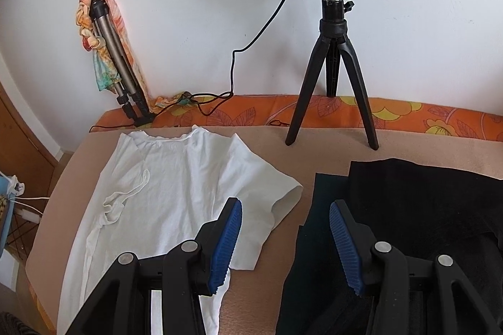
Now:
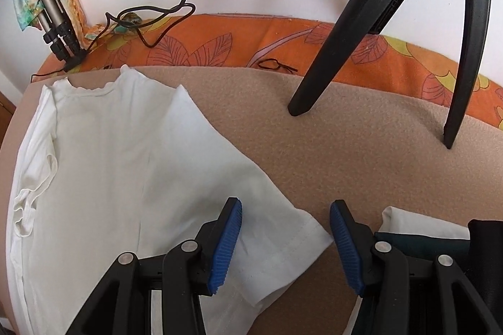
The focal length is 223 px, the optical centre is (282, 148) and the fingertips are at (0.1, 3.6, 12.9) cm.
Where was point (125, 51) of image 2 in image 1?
[188, 117]
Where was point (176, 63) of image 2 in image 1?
[225, 125]
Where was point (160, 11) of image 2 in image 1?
[214, 96]
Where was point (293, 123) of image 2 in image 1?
[288, 149]
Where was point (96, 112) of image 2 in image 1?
[176, 151]
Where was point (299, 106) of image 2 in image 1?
[290, 140]
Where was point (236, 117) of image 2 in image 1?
[260, 147]
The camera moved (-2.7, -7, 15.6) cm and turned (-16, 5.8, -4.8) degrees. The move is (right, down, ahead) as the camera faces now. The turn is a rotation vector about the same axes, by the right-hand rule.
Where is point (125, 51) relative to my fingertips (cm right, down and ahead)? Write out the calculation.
In image 1: (188, 117)
Lens distortion: too large to triangulate
Depth ≈ 19.9 cm
Right of the camera ≈ -18.9 cm
Down from the camera ≈ -11.6 cm
Offset = (right, down, depth) - fingertips = (-18.9, -11.6, 19.9) - (0.1, 3.6, 12.9) = (-19.0, -15.2, 7.0) cm
Is that point where the fingertips would close? no
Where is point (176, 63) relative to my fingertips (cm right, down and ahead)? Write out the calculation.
In image 1: (225, 125)
Lens distortion: too large to triangulate
Depth ≈ 17.8 cm
Right of the camera ≈ -9.8 cm
Down from the camera ≈ -7.8 cm
Offset = (right, down, depth) - fingertips = (-9.8, -7.8, 17.8) - (0.1, 3.6, 12.9) = (-9.9, -11.4, 4.9) cm
Is that point where the fingertips would close? no
